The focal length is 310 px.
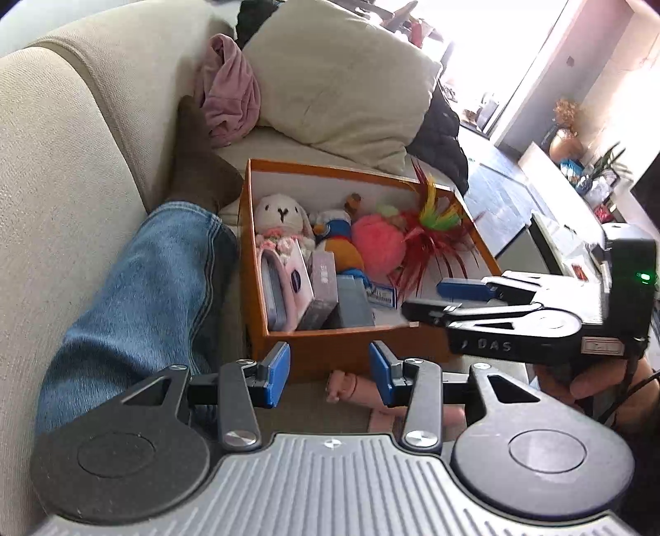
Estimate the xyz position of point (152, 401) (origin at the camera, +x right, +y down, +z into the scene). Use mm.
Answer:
(-53, 37, 76)

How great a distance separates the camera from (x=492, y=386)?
0.273 ft

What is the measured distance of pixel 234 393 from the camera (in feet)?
0.268

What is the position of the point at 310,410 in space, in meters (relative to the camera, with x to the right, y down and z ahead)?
(-0.017, 0.134, 0.291)

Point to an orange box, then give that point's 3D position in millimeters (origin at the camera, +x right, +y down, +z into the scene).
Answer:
(351,355), at (21, 68, 268)

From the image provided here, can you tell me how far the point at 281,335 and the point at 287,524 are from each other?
183 millimetres

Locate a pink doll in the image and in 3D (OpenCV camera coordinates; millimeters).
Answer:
[351, 388], at (23, 107, 286)

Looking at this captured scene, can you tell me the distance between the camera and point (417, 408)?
73 millimetres

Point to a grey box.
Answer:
[351, 305]

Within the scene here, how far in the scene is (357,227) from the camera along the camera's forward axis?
0.395 metres

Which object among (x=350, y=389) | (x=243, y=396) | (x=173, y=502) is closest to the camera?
(x=173, y=502)

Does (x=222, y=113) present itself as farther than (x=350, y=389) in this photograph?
Yes

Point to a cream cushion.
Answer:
(338, 83)

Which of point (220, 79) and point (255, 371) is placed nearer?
point (255, 371)

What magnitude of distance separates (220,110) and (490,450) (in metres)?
0.584

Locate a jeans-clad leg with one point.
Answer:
(140,297)

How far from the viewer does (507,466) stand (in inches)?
1.76

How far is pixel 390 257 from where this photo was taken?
38.4 centimetres

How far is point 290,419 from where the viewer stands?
28.1 centimetres

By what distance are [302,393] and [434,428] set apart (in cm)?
26.0

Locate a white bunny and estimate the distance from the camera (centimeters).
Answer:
(281,219), 35.7 centimeters

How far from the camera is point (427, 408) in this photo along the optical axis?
0.073m

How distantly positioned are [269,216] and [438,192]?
9.37 inches
